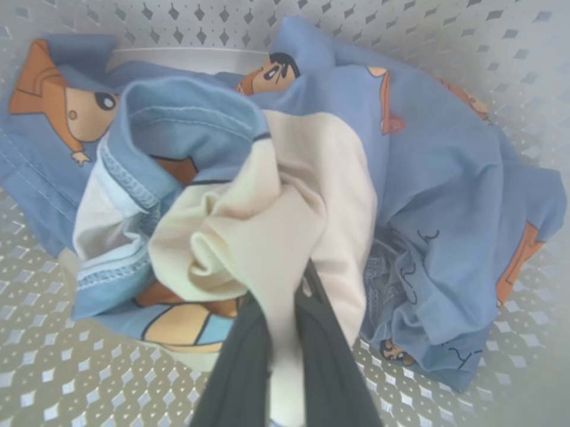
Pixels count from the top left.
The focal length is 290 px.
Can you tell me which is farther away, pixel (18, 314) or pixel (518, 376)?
pixel (518, 376)
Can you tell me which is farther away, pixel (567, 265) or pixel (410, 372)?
pixel (410, 372)
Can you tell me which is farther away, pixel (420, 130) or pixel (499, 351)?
pixel (499, 351)
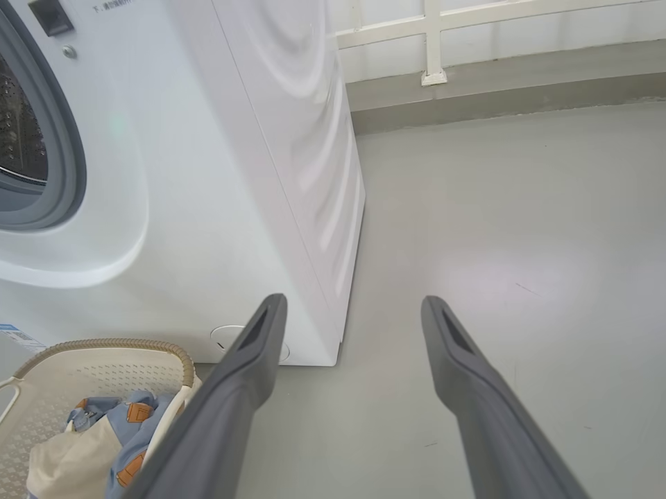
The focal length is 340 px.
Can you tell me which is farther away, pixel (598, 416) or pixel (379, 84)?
pixel (379, 84)
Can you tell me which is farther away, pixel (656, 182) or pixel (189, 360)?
pixel (656, 182)
